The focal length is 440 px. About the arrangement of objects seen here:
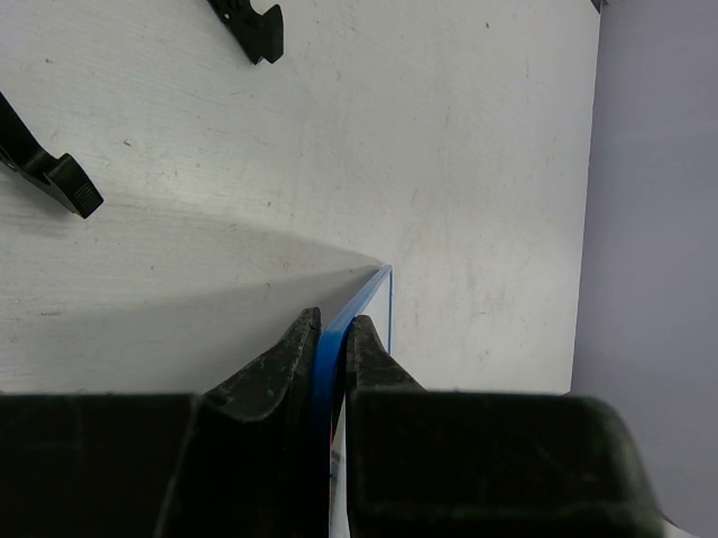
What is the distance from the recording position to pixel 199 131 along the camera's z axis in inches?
10.24

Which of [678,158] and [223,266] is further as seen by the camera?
[678,158]

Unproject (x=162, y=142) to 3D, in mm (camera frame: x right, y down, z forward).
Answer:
(-106, -73, 245)

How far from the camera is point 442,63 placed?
430mm

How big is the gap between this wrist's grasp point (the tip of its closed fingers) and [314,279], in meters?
0.185

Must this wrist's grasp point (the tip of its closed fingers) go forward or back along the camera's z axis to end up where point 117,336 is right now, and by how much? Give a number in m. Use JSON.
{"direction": "forward", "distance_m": 0.086}

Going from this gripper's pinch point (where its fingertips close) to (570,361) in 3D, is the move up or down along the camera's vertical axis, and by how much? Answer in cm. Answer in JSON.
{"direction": "down", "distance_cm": 14.0}

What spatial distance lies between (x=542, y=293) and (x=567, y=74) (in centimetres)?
33.6

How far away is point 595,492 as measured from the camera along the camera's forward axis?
3.0 centimetres

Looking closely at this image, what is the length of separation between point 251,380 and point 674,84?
0.911 m

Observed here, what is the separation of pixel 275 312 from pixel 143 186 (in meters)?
0.119

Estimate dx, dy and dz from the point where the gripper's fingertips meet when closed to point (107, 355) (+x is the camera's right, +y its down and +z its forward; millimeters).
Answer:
(-124, 27, 83)

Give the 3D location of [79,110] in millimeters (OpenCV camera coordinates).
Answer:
(-134, -81, 215)

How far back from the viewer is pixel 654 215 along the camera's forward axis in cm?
74.1

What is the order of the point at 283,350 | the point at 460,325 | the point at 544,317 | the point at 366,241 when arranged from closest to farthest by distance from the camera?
1. the point at 283,350
2. the point at 366,241
3. the point at 460,325
4. the point at 544,317

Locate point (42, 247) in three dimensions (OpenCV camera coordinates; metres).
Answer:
(-0.148, -0.013, 0.208)

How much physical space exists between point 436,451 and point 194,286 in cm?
25.4

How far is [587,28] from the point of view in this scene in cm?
71.5

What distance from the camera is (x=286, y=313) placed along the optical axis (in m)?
0.317

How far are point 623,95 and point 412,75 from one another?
587 millimetres

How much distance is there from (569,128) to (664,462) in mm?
576

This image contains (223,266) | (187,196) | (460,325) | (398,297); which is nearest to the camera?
(187,196)

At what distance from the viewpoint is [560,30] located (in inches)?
24.94

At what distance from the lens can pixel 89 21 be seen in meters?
0.215

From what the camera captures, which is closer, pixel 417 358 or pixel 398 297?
pixel 398 297

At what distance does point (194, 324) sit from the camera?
0.267m

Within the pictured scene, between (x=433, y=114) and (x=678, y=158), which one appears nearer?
(x=433, y=114)
